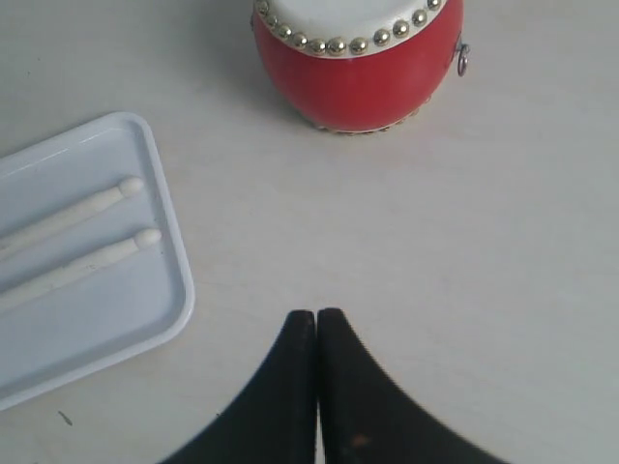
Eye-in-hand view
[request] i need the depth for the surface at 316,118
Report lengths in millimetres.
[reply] Somewhere near 335 millimetres.
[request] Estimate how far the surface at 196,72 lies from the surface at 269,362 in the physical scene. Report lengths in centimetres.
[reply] Roughly 36.2 centimetres.
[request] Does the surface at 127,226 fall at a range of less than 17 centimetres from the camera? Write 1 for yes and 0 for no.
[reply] 0
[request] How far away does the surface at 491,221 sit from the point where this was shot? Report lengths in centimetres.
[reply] I'd estimate 31.9 centimetres.
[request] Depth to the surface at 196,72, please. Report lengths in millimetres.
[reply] Somewhere near 408 millimetres.
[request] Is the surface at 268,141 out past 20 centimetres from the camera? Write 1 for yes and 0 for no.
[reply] 1
